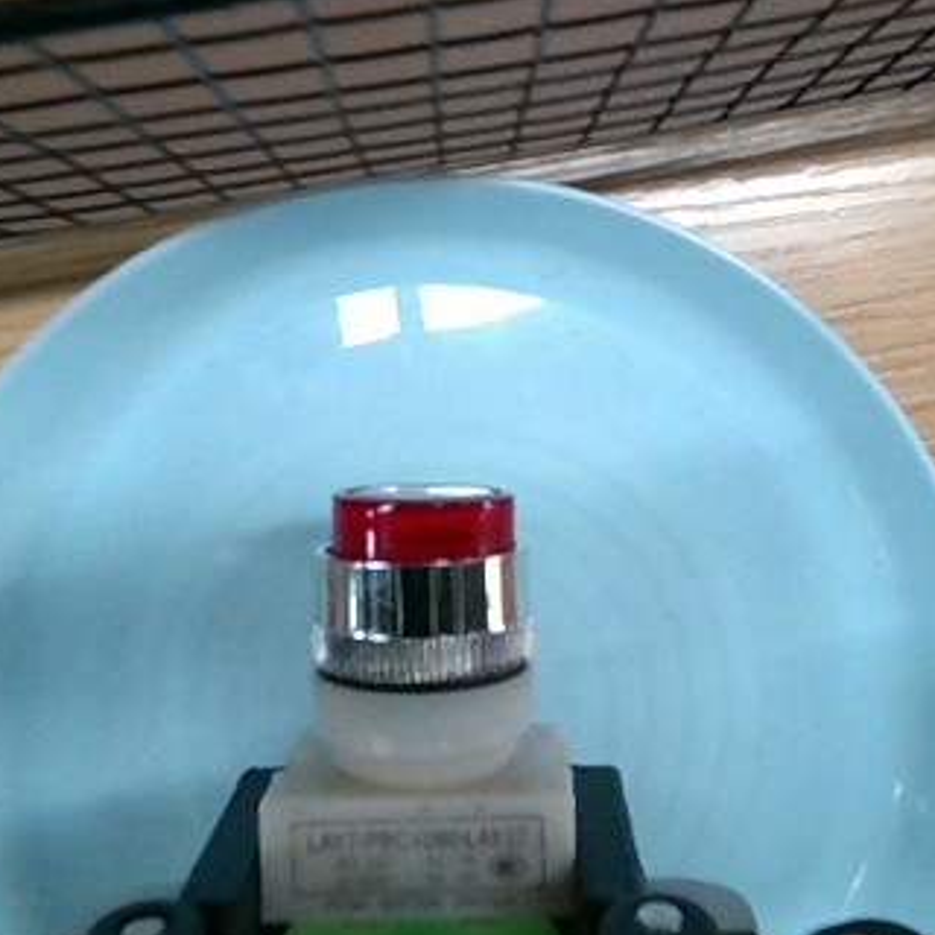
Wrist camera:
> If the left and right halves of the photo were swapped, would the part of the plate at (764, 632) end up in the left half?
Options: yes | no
yes
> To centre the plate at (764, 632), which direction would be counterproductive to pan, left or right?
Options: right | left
left
